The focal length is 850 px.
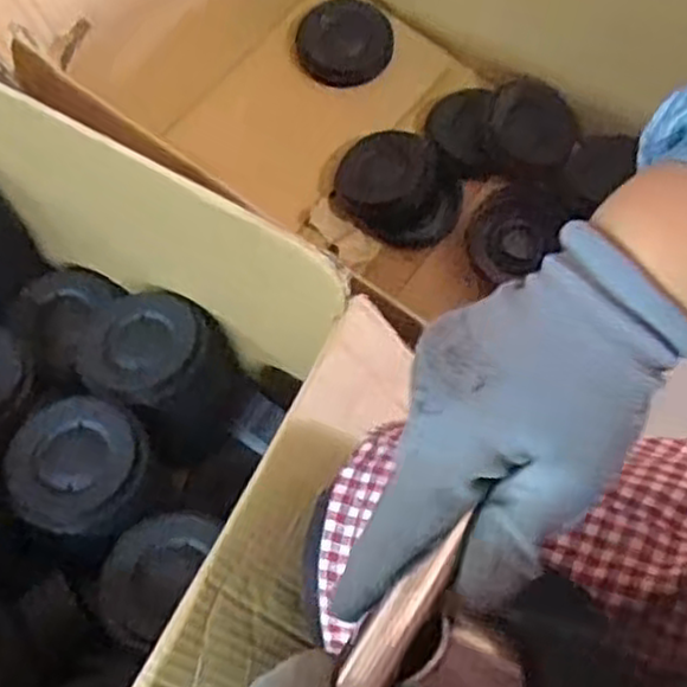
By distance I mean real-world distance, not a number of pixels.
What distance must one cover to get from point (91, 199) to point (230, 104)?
300 millimetres

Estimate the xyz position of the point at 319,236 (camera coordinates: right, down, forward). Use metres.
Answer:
(-0.028, -0.129, 1.027)

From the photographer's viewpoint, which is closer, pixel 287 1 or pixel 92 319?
pixel 92 319

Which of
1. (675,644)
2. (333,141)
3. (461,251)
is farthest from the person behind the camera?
(333,141)

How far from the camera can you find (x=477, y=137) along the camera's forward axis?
1031 mm

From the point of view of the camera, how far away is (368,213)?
1.006 metres

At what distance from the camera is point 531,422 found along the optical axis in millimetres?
272

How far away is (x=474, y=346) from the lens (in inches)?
11.46

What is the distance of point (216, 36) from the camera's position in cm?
112.5

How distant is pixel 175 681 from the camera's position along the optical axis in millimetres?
503

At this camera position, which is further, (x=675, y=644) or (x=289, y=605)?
(x=289, y=605)

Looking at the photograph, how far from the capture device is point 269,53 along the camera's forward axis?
1.080m

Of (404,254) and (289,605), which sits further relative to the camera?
(404,254)

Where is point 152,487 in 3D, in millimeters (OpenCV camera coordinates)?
(-170, 129, 774)

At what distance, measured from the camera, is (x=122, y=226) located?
0.822 meters

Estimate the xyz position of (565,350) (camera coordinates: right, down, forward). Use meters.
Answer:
(0.073, 0.002, 0.274)

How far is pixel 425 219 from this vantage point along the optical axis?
102.0 cm

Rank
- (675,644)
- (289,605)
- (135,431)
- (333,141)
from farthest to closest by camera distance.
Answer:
(333,141) > (135,431) > (289,605) > (675,644)

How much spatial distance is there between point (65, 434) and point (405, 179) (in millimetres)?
491

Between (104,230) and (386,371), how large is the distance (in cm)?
36.9

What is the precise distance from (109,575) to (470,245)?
0.525 metres

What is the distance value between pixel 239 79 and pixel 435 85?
27.0 cm

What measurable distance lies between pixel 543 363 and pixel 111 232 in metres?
0.645
